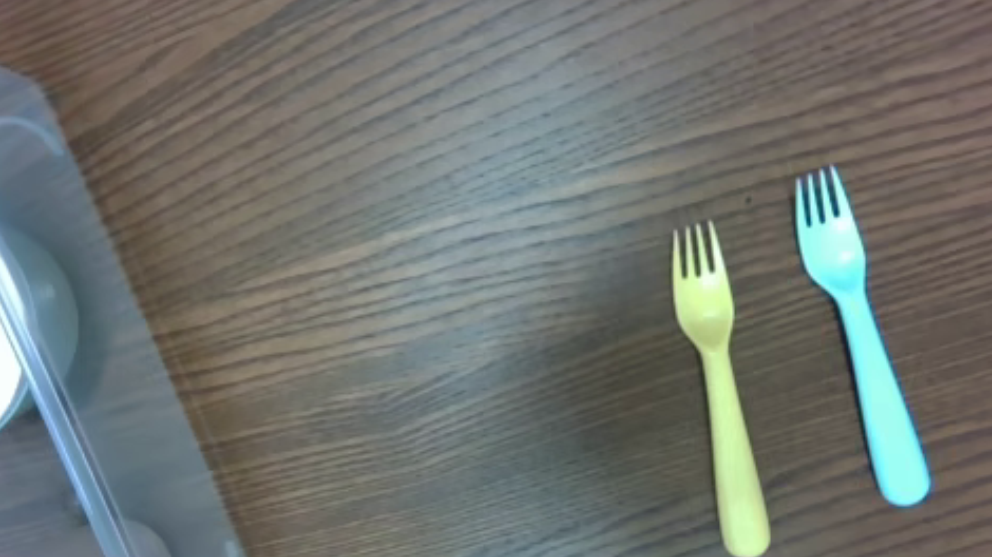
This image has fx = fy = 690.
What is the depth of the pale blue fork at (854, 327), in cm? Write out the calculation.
Real size ≈ 15.7 cm
Opposite edges: (809, 173), (906, 505)
Size in the image = √((906 − 809)² + (505 − 173)²) = 346 px
Distance from the camera = focal length × real size / size in the image = 690 × 15.7 / 346 = 31.3 cm
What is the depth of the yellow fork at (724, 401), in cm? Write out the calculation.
Real size ≈ 15.7 cm
Opposite edges: (688, 228), (756, 555)
Size in the image = √((756 − 688)² + (555 − 228)²) = 334 px
Distance from the camera = focal length × real size / size in the image = 690 × 15.7 / 334 = 32.4 cm
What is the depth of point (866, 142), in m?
0.298
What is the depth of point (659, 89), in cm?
30.5
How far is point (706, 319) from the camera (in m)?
0.309
